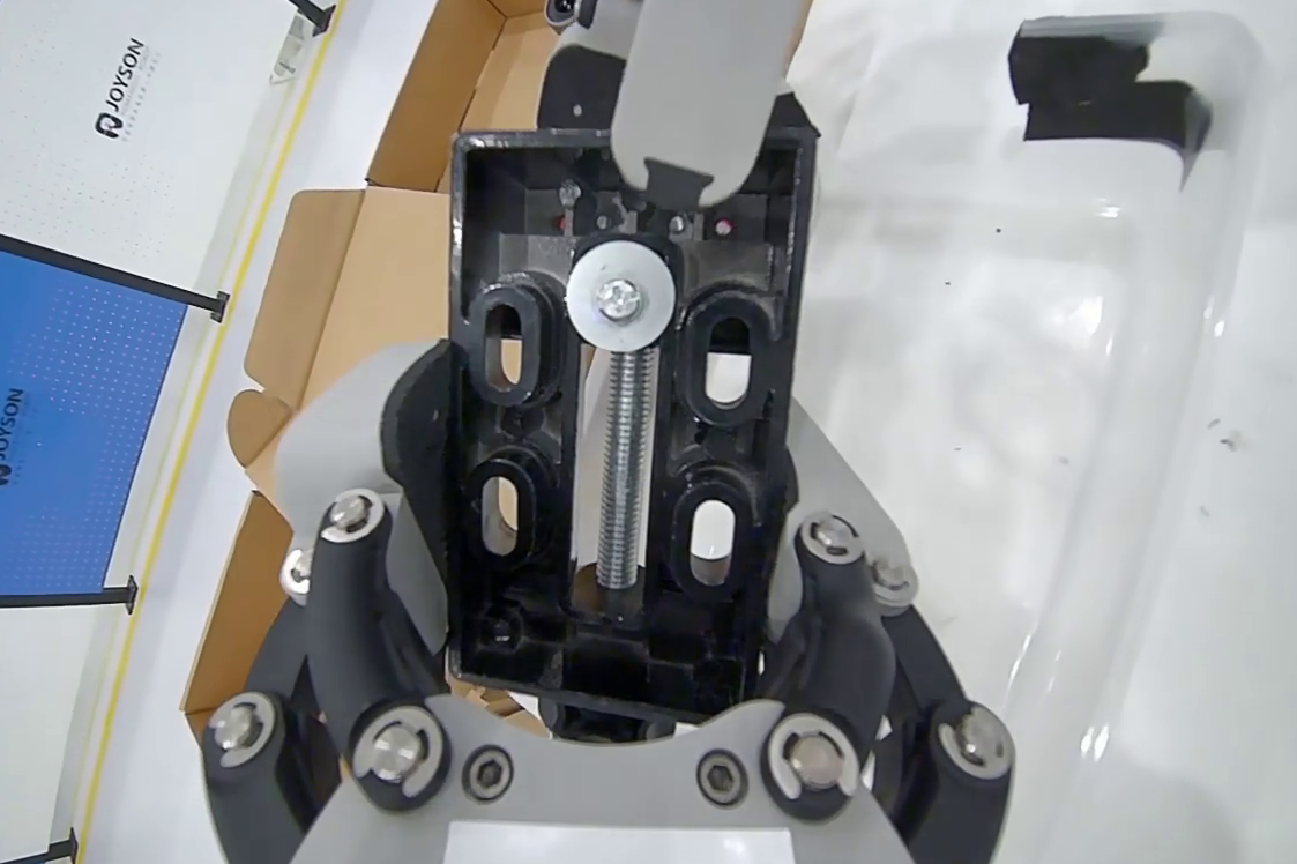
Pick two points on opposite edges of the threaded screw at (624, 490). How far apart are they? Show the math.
Actual size: about 4.5 cm
Edge pixels: (617, 590), (635, 352)
Apparent size = sqrt((635 - 617)^2 + (590 - 352)^2) = 239 px
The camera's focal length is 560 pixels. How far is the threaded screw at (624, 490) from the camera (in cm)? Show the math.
Depth = focal length * actual size / apparent size = 560 * 4.5 / 239 = 10.5 cm
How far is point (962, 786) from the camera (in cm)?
6.4
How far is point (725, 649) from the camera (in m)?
0.102
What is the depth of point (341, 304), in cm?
46.4
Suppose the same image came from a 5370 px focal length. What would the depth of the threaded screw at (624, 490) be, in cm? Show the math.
Depth = focal length * actual size / apparent size = 5370 * 4.5 / 239 = 101.1 cm
